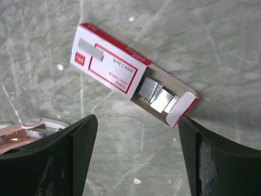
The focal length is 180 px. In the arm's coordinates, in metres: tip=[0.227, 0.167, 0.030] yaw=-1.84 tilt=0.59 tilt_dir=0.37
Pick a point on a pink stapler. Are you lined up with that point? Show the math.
Pink stapler: at (5, 136)
Where the gripper would land: (145, 110)
Gap right in the picture ≈ -0.168 m
Gap up in the picture ≈ -0.052 m
Picture right, in the arm's axes = (cos(yaw), sin(yaw)) = (cos(-1.84), sin(-1.84)) = (-0.266, -0.964)
Picture up, in the arm's axes = (-sin(yaw), cos(yaw)) = (0.964, -0.266)
Move = gap right · picture right + gap up · picture up = -0.168 · (-0.266, -0.964) + (-0.052) · (0.964, -0.266) = (-0.005, 0.176) m
Goal = tip + move = (0.227, 0.167) + (-0.005, 0.176) = (0.222, 0.343) m
Distance to move = √((-0.005)² + 0.176²) = 0.176 m
Lined up (within 0.02 m)? 0.176 ≥ 0.02, so no
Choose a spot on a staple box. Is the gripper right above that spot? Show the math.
Staple box: at (108, 61)
Where the gripper would land: (145, 110)
Gap right in the picture ≈ -0.031 m
Gap up in the picture ≈ 0.044 m
Picture right, in the arm's axes = (cos(yaw), sin(yaw)) = (cos(-1.84), sin(-1.84)) = (-0.266, -0.964)
Picture up, in the arm's axes = (-sin(yaw), cos(yaw)) = (0.964, -0.266)
Move = gap right · picture right + gap up · picture up = -0.031 · (-0.266, -0.964) + 0.044 · (0.964, -0.266) = (0.051, 0.018) m
Goal = tip + move = (0.227, 0.167) + (0.051, 0.018) = (0.278, 0.185) m
Distance to move = √(0.051² + 0.018²) = 0.054 m
Lined up (within 0.02 m)? 0.054 ≥ 0.02, so no
